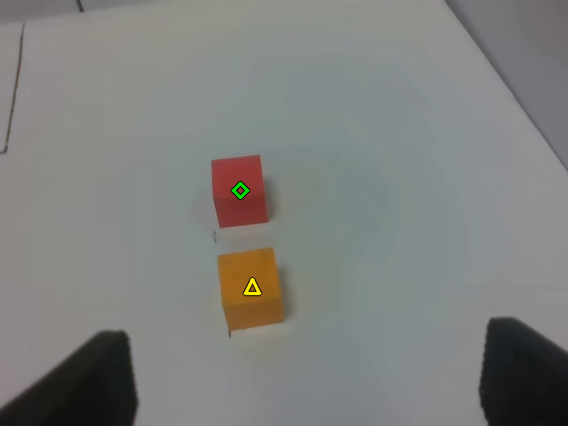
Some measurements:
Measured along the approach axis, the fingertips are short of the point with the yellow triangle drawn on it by 20.2 centimeters.
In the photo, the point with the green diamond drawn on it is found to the left of the gripper.
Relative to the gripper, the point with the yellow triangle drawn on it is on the left.
